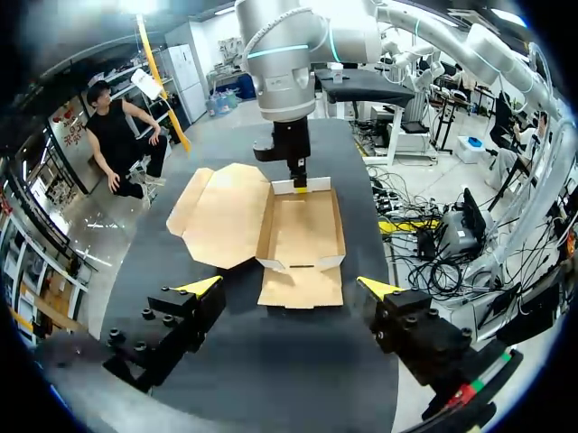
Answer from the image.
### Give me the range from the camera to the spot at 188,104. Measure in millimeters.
About 3158 mm from the camera.

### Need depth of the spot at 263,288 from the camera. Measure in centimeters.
It's 31.5 cm away.

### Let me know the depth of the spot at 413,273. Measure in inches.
The camera is 34.1 in from the spot at 413,273.

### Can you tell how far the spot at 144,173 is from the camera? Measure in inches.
Depth: 57.5 in.

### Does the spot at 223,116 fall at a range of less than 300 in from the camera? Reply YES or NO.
YES

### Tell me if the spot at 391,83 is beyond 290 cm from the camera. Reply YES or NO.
NO

